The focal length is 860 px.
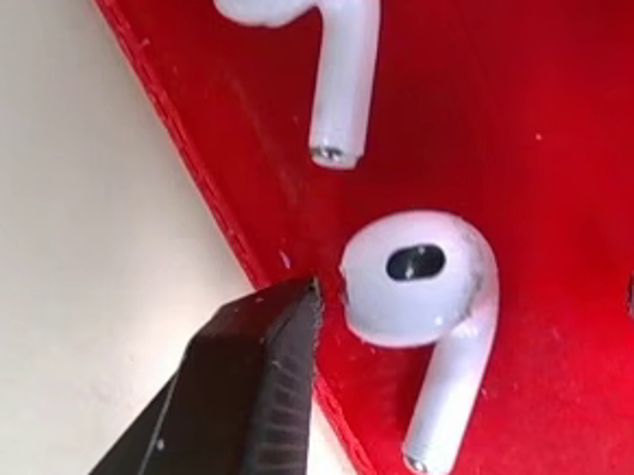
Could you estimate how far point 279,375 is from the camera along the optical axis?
7.9cm

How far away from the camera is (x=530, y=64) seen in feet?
0.36

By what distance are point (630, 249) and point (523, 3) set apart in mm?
35

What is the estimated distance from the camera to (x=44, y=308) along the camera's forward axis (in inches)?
4.66

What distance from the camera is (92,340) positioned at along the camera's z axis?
0.12m

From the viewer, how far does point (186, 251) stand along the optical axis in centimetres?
11.5

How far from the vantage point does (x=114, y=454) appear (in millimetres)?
70

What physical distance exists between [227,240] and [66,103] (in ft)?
0.09

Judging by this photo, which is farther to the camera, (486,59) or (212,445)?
(486,59)

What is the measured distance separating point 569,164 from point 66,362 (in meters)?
0.07

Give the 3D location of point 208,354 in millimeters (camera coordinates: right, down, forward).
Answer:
(-9, 10, 77)

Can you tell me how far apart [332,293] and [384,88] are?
0.090 feet

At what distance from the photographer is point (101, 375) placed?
12.0cm

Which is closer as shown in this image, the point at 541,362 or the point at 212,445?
the point at 212,445

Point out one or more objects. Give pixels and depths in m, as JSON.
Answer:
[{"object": "red tray", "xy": [622, 38], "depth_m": 0.108}]

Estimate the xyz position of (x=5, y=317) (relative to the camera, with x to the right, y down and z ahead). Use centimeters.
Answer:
(-4.0, 1.0, 11.9)

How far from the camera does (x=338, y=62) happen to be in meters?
0.10
